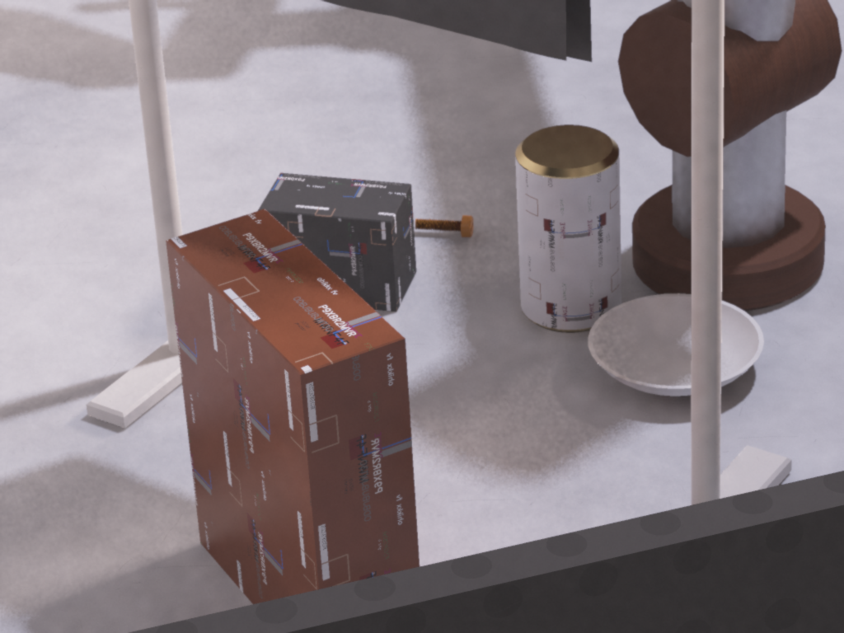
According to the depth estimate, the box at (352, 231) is 6.0 feet from the camera.
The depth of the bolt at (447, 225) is 6.3 feet.
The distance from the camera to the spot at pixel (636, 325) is 5.9 feet.
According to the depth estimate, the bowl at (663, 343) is 5.9 feet from the camera.
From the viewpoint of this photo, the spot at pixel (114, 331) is 6.1 feet away.
